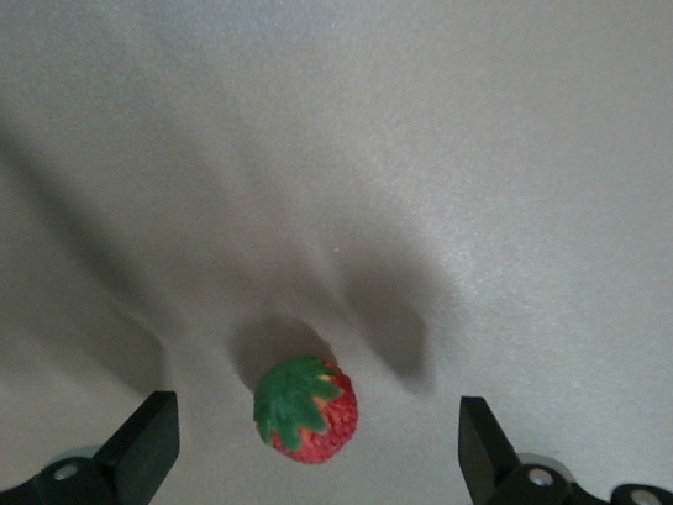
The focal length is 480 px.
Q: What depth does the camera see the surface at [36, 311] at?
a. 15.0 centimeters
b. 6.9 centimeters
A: a.
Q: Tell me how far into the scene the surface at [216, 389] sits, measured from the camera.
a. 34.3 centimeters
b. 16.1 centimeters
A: b.
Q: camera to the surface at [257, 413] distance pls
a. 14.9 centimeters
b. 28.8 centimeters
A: a.
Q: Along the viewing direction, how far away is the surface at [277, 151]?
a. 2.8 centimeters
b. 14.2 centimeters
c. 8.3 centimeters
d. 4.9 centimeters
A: b.
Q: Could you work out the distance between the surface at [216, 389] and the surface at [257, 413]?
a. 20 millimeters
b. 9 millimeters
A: a.
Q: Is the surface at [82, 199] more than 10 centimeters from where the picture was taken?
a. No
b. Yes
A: b.
